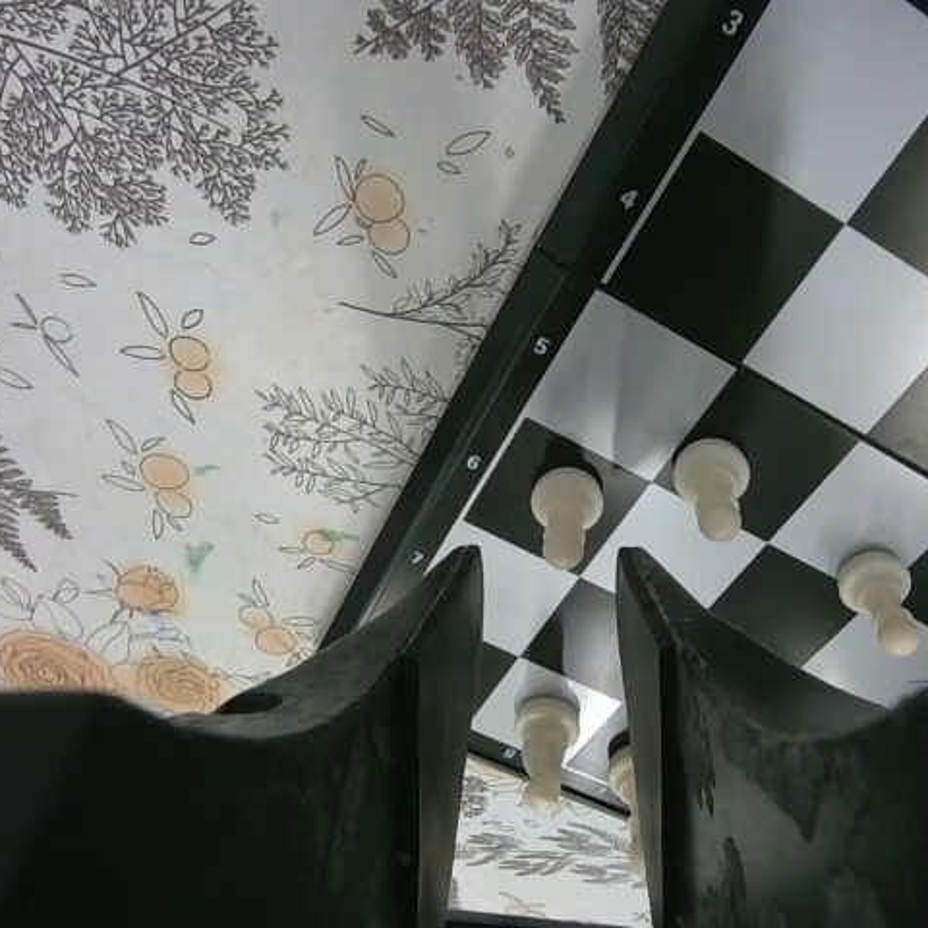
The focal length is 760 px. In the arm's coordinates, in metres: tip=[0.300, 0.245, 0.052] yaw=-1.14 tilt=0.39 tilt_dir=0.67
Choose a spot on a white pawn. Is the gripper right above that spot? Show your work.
White pawn: at (569, 503)
Where the gripper would land: (546, 558)
Error right in the image ≈ 0.003 m
Error up in the image ≈ 0.003 m
Image right, in the arm's axes = (cos(yaw), sin(yaw)) = (cos(-1.14), sin(-1.14)) = (0.418, -0.909)
Image up, in the arm's axes = (-sin(yaw), cos(yaw)) = (0.909, 0.418)
Move = error right × image right + error up × image up = 0.003 × (0.418, -0.909) + 0.003 × (0.909, 0.418) = (0.004, -0.001) m
Goal = tip + move = (0.300, 0.245) + (0.004, -0.001) = (0.304, 0.244) m
Length of the move = √(0.004² + (-0.001)²) = 0.004 m
Lined up (within 0.02 m)? 0.004 < 0.02, so yes
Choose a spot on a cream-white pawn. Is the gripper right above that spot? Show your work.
Cream-white pawn: at (548, 724)
Where the gripper would land: (546, 558)
Error right in the image ≈ -0.003 m
Error up in the image ≈ -0.068 m
Image right, in the arm's axes = (cos(yaw), sin(yaw)) = (cos(-1.14), sin(-1.14)) = (0.418, -0.909)
Image up, in the arm's axes = (-sin(yaw), cos(yaw)) = (0.909, 0.418)
Move = error right × image right + error up × image up = -0.003 × (0.418, -0.909) + (-0.068) × (0.909, 0.418) = (-0.063, -0.026) m
Goal = tip + move = (0.300, 0.245) + (-0.063, -0.026) = (0.237, 0.219) m
Length of the move = √((-0.063)² + (-0.026)²) = 0.068 m
Lined up (within 0.02 m)? 0.068 ≥ 0.02, so no
